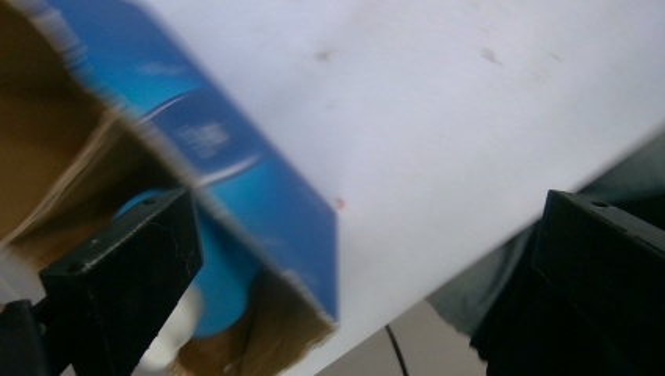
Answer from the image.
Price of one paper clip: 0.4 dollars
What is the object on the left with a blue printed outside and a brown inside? It is an open cardboard box.
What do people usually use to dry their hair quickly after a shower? A hair dryer
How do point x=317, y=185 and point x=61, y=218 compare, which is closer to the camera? point x=61, y=218
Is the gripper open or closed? The gripper is open.
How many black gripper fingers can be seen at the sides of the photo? There are two black gripper fingers.
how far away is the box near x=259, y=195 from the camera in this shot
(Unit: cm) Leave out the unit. 21
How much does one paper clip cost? One paper clip costs 0.4 dollars.
